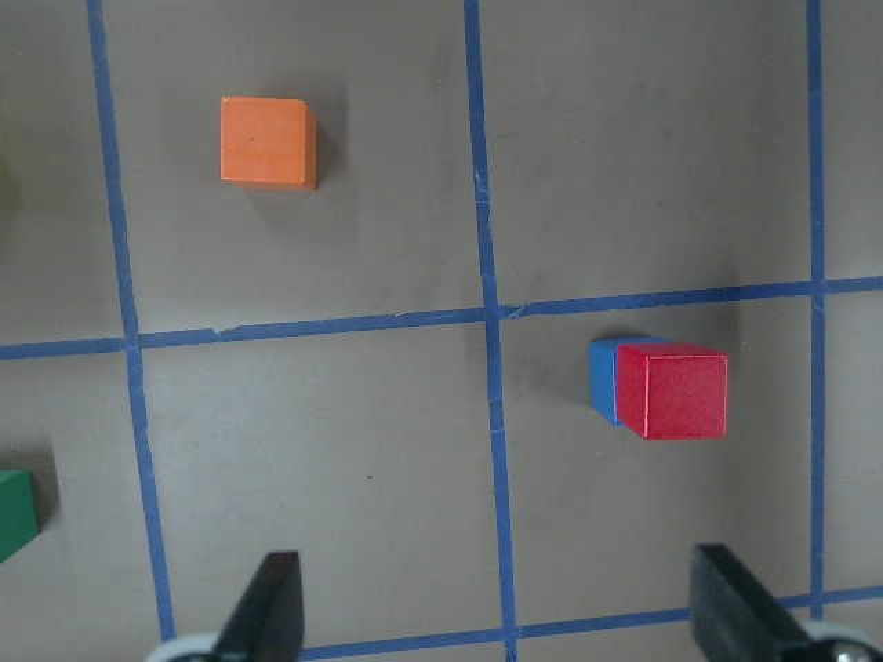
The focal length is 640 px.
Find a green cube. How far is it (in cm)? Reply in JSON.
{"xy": [20, 530], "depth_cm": 41.9}
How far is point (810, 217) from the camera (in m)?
0.456
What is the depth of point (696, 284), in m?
0.456
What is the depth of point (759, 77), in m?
0.443
